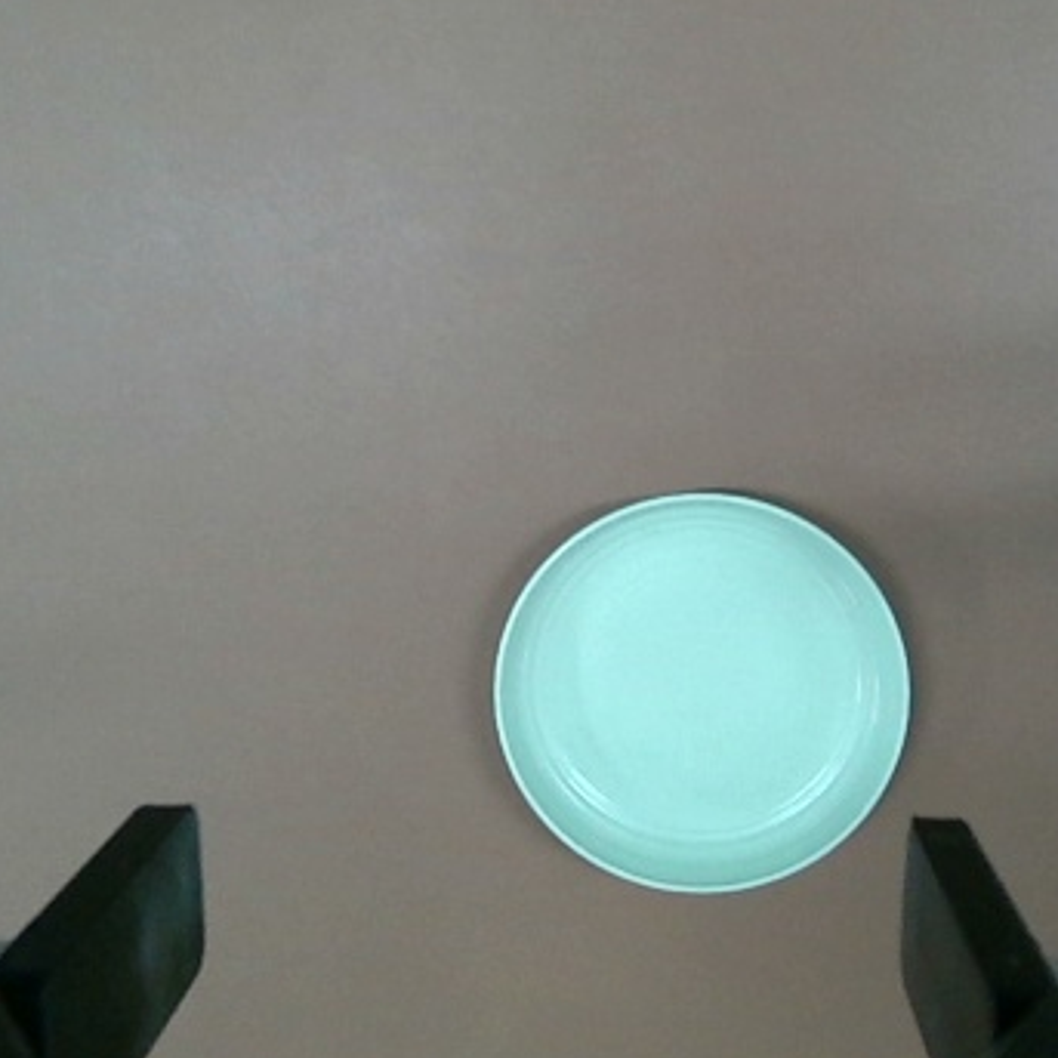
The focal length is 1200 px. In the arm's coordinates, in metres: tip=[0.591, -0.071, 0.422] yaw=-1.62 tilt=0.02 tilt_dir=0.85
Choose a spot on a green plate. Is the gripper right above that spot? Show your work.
Green plate: at (701, 692)
Going straight down, the gripper lands at: (628, 485)
Gap right in the image ≈ 0.035 m
Gap up in the image ≈ -0.104 m
Image right, in the arm's axes = (cos(yaw), sin(yaw)) = (cos(-1.62), sin(-1.62)) = (-0.049, -0.999)
Image up, in the arm's axes = (-sin(yaw), cos(yaw)) = (0.999, -0.049)
Move = gap right · image right + gap up · image up = 0.035 · (-0.049, -0.999) + (-0.104) · (0.999, -0.049) = (-0.106, -0.030) m
Goal = tip + move = (0.591, -0.071) + (-0.106, -0.030) = (0.485, -0.101) m
Distance to move = √((-0.106)² + (-0.030)²) = 0.110 m
Lined up (within 0.02 m)? 0.110 ≥ 0.02, so no
